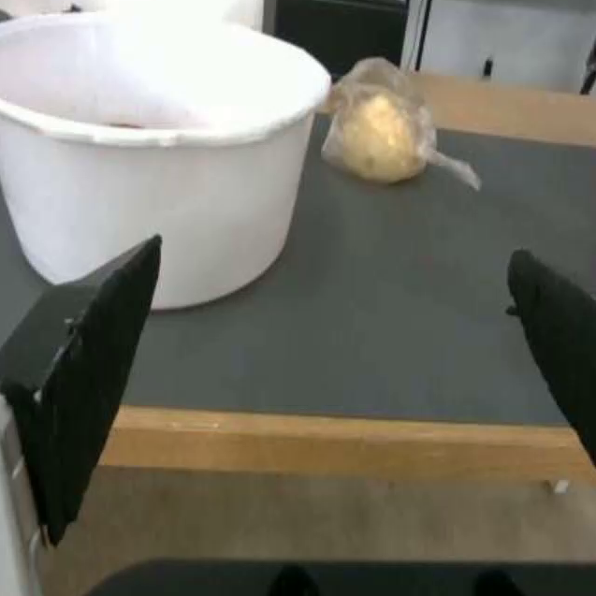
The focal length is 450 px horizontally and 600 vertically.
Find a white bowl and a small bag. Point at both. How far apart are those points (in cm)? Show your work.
White bowl: at (222, 97), depth ≈ 39.6 cm
Small bag: at (381, 138), depth ≈ 42.4 cm
Gap in the image plane ≈ 14.6 cm
Depth gap = 42.4 − 39.6 = 2.8 cm
Straight-line distance = √(gap in the image plane² + depth gap²) = √(14.6² + 2.8²) = 14.9 cm
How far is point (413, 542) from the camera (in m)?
1.032
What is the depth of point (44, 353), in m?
0.083
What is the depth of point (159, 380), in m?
0.242
